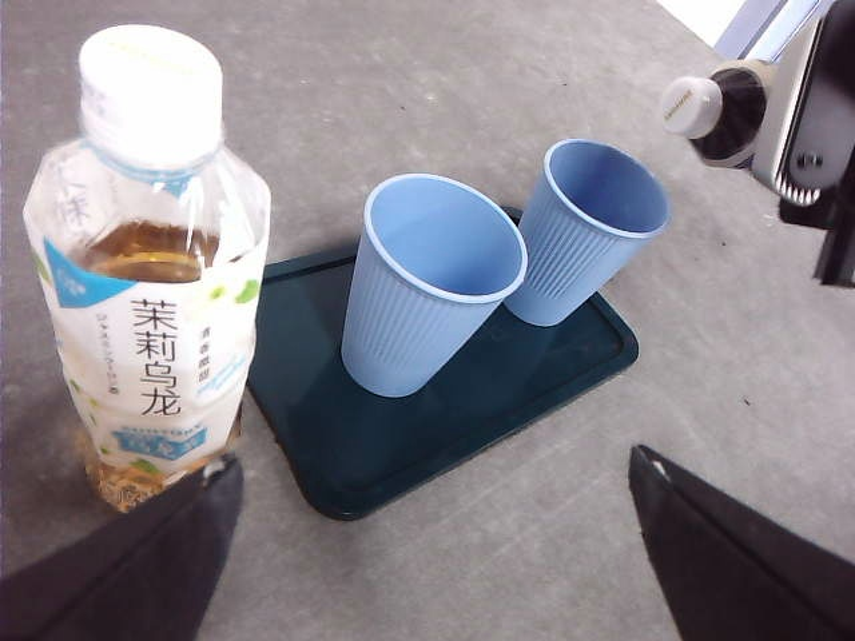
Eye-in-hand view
- The dark tray at 361,448 closer than 6 inches to the fingertips? (yes/no)
- no
- Distance, please: fingertips to the white ribbed cap at 150,80.
- 4.2 inches
- How far is the bottle at 147,219 laterally from where the fingertips are?
- left 2.9 inches
- What is the depth gap between the gripper fingertips and the bottle at 147,219, along the approach direction only?
- 1.8 inches
- Using the camera on my hand, how far up or down is the bottle at 147,219 from where I point?
- up 1.6 inches
